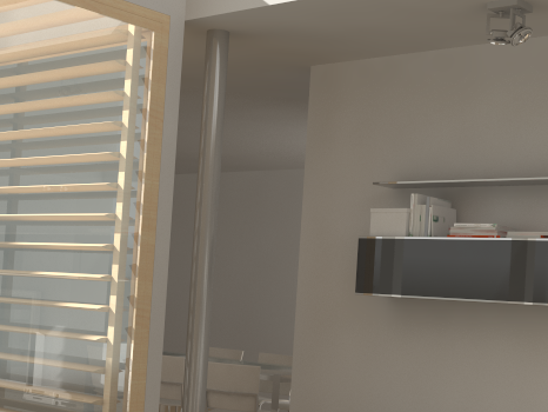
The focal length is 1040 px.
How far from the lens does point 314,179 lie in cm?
618

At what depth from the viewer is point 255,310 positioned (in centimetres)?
1145

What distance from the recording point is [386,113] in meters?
5.89

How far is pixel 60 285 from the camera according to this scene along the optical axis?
4.81 m

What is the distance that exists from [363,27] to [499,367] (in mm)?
1854

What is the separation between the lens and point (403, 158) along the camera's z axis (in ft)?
18.9

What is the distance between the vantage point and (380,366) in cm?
572

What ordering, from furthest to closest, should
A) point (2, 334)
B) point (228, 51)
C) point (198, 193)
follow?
point (228, 51) > point (198, 193) > point (2, 334)

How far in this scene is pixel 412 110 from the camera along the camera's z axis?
5.77 metres

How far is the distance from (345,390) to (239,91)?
2349 millimetres

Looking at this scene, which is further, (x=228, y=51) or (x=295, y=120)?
(x=295, y=120)

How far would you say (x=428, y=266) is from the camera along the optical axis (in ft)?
17.2

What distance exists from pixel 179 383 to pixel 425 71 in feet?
11.1

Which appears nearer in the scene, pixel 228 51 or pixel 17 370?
pixel 17 370

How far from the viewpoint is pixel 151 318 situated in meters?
5.23

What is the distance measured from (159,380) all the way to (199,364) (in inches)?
9.8

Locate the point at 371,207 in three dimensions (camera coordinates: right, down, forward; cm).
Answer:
(55, 1, 588)

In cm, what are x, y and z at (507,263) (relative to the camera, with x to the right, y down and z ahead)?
(111, 27, 496)

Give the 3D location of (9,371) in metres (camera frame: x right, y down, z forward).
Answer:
(-1.17, 0.73, 4.59)

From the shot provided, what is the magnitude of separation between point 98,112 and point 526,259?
2.14 metres

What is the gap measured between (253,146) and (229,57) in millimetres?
3611

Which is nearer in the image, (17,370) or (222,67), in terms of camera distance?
(17,370)

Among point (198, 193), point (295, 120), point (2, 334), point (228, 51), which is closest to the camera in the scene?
point (2, 334)
